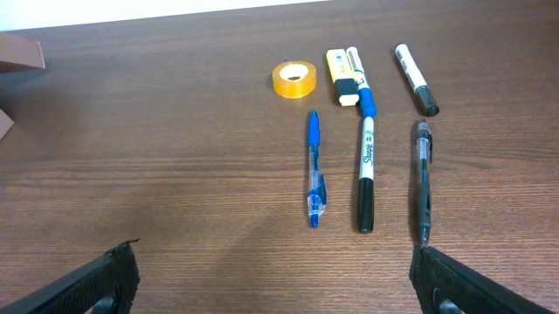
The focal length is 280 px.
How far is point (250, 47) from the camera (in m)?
0.445
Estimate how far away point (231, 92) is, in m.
0.369
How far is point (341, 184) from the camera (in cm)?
26.0
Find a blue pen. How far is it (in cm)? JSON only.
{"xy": [317, 188], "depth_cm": 24.8}
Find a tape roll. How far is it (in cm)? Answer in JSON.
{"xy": [293, 74], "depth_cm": 35.4}
